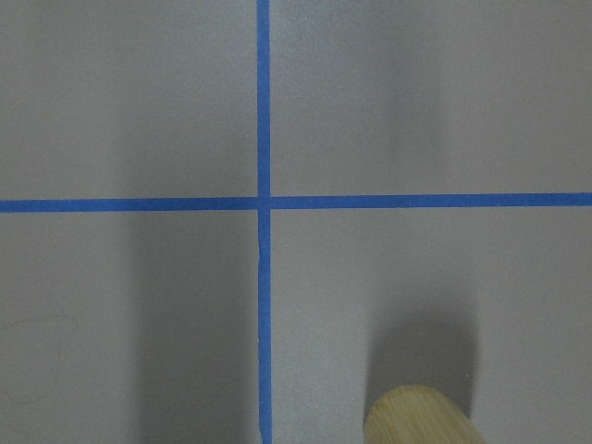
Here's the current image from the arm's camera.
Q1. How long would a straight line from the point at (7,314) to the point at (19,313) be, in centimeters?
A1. 1.1cm.

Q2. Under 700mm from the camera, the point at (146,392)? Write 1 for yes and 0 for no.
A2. 1

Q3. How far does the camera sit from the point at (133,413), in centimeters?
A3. 34.4cm.

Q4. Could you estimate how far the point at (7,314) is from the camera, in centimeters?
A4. 34.8cm.

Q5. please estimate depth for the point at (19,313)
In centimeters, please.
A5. 34.8cm.

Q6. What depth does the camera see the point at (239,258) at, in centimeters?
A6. 33.9cm.

